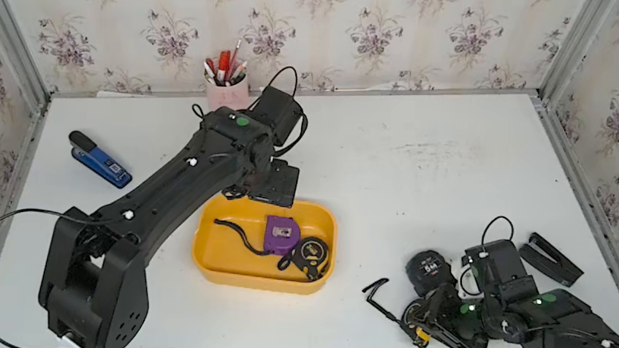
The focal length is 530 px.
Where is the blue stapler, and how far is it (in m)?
(88, 154), 1.080 m
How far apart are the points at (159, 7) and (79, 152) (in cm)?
34.4
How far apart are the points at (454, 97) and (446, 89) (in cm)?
3.0
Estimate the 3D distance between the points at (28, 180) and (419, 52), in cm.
87.8
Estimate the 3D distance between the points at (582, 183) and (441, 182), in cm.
31.8
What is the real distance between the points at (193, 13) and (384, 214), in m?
0.566
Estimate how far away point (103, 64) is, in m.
1.197
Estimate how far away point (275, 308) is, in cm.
92.3
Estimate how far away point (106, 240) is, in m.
0.519
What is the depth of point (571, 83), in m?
1.211
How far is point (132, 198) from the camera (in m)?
0.540
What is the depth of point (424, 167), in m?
1.106
